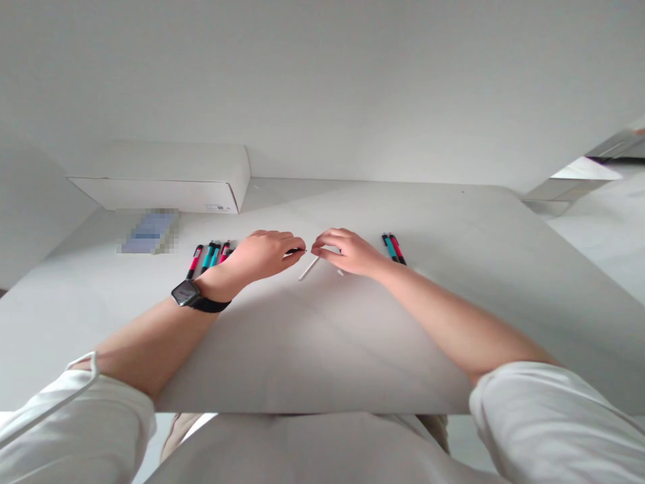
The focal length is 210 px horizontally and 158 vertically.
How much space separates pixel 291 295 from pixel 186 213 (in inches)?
15.51

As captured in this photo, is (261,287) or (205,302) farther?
(261,287)

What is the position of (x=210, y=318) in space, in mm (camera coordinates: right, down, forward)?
(-160, 147, 282)

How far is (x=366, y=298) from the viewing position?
0.40 metres

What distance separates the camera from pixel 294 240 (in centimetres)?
34.4

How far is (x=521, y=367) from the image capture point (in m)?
0.28

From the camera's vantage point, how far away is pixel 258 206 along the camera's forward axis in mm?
562

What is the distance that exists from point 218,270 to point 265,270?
6.7 centimetres

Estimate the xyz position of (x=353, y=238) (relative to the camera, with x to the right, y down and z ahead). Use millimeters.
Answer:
(53, -8, 368)

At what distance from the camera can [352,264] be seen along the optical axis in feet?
1.17

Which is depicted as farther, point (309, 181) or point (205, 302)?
point (309, 181)

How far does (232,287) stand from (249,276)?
3.2cm

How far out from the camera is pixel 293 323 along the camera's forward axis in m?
0.35

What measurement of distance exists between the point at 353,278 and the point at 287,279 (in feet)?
0.44

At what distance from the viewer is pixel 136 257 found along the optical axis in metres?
0.40

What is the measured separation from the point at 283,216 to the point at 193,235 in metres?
0.24

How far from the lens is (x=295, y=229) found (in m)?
0.52

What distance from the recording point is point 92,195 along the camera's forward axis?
44.4cm

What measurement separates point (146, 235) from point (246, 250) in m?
0.31

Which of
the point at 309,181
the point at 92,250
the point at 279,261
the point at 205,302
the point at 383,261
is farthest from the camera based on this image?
the point at 309,181

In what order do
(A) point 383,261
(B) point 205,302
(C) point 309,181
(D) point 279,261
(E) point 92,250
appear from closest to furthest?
(B) point 205,302
(D) point 279,261
(A) point 383,261
(E) point 92,250
(C) point 309,181

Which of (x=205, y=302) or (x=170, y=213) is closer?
(x=205, y=302)

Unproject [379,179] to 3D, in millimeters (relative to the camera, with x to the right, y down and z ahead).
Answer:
(181, -264, 697)
